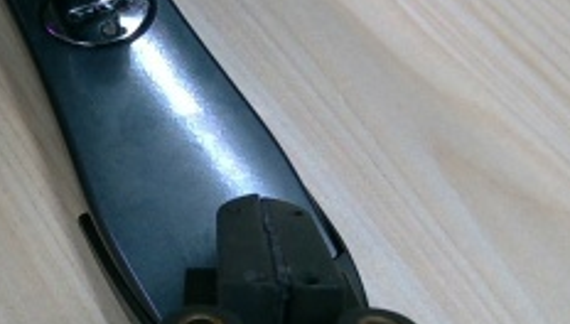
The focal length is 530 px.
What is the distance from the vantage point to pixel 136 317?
114 mm

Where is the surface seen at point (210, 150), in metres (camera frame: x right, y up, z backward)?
(-0.018, 0.002, -0.123)

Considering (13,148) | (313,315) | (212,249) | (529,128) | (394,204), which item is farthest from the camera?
(529,128)

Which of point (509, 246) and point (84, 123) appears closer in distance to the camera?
point (84, 123)

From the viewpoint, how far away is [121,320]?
0.114m

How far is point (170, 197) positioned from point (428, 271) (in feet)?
0.227

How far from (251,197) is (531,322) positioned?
0.270ft

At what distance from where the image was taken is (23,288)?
11.1 centimetres

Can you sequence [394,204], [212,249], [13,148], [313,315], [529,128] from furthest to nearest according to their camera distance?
[529,128]
[394,204]
[13,148]
[212,249]
[313,315]

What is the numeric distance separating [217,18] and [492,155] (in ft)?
0.293

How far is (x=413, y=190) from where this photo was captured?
0.150m

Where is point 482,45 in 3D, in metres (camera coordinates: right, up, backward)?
(0.061, 0.036, -0.182)

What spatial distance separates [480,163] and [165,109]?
0.091 meters

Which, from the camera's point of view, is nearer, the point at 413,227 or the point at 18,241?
the point at 18,241

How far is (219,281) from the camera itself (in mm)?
77

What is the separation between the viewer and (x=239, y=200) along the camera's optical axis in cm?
11.3

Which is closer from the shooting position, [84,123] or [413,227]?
[84,123]

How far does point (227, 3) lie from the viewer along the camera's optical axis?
0.165 metres

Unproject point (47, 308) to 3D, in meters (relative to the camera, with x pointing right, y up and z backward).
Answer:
(-0.053, -0.032, -0.111)

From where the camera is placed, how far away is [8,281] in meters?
0.111

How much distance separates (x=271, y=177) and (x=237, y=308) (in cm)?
4.5

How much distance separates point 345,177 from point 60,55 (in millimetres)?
79

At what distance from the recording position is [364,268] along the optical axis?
5.34 inches
